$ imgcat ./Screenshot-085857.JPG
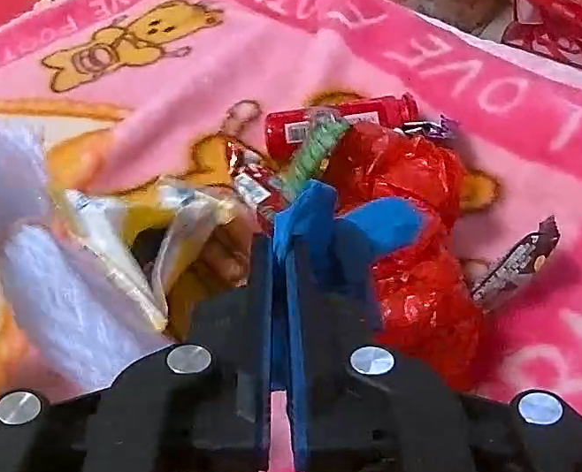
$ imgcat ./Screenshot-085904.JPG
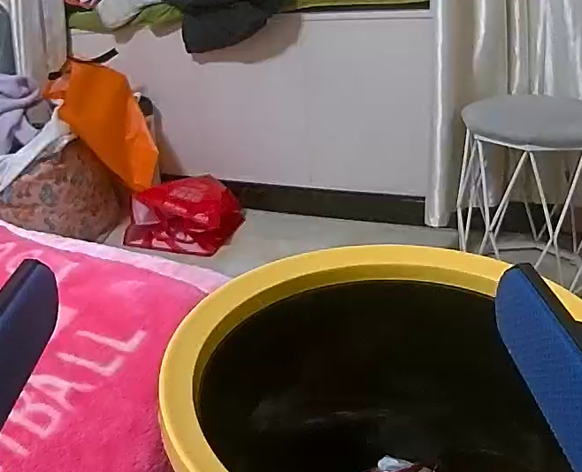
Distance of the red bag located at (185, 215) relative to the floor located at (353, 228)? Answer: approx. 0.509 metres
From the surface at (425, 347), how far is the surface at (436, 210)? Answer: approx. 0.939 metres
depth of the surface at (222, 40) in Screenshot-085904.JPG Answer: approx. 1.566 metres
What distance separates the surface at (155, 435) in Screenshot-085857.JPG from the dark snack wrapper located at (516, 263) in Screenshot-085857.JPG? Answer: approx. 0.184 metres
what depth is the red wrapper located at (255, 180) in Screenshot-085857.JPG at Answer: approx. 0.295 metres
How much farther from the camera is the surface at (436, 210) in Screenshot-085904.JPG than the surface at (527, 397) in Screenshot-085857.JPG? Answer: 1.227 metres
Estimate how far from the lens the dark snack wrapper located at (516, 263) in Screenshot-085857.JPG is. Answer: approx. 0.215 metres
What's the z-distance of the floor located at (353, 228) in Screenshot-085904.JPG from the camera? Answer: approx. 1.663 metres
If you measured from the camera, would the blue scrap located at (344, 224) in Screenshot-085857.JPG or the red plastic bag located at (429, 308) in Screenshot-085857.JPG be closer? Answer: the blue scrap
